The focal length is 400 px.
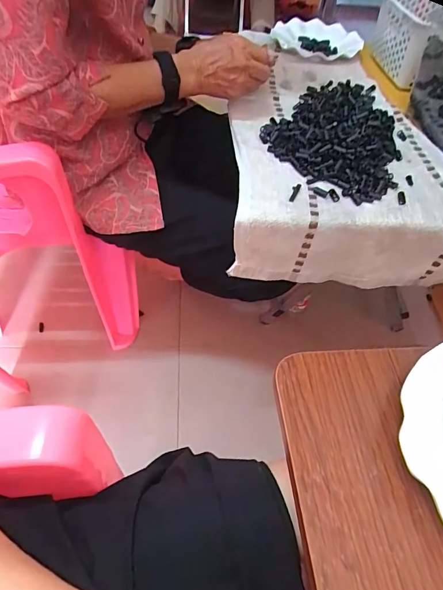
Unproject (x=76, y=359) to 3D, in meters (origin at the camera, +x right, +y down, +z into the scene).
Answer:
(-0.320, 0.141, 0.876)

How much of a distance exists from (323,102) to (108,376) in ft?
2.195

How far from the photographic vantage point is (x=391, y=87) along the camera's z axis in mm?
678

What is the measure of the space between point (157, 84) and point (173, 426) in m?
0.631

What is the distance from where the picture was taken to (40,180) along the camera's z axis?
54.5cm

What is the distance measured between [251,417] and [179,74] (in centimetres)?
64.1

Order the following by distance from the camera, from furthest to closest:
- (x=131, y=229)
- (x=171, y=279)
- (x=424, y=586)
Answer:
1. (x=171, y=279)
2. (x=131, y=229)
3. (x=424, y=586)

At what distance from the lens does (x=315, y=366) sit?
13.45 inches

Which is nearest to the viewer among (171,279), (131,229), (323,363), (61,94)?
(323,363)

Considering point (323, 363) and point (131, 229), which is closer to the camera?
point (323, 363)

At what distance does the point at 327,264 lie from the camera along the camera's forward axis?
0.541 meters

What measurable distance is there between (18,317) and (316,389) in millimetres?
814

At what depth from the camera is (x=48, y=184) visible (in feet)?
1.823

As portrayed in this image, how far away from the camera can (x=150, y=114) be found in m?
0.591

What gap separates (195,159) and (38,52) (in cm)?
28.6

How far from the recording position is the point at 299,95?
2.146 feet

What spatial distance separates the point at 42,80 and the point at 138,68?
0.403 feet

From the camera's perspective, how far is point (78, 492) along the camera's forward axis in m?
0.364

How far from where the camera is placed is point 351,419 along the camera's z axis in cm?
31.8

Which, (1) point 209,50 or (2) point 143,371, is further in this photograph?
(2) point 143,371

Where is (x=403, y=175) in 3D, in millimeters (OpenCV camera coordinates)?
(250, -165, 548)

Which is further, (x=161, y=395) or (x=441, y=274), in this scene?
(x=161, y=395)

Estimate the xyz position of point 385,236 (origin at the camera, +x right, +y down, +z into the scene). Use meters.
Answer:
(0.210, -0.075, 0.508)
